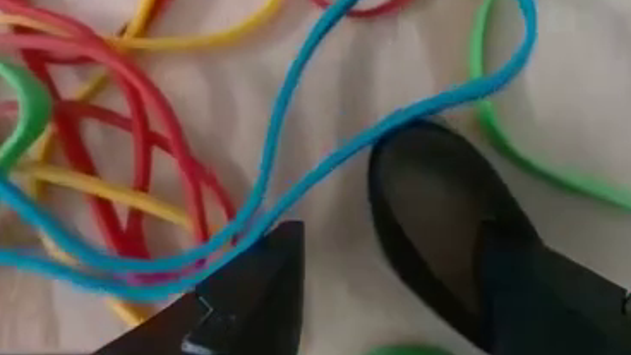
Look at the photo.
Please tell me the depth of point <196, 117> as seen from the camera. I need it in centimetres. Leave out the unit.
11.2

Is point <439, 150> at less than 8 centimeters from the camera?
no

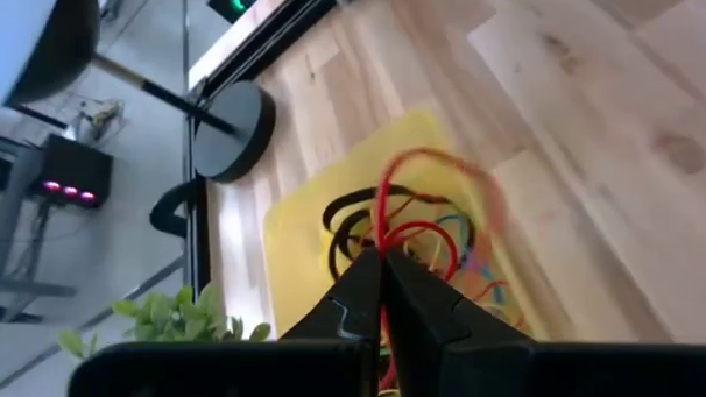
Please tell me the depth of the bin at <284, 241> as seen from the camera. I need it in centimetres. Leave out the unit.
35.7

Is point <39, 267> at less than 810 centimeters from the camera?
yes

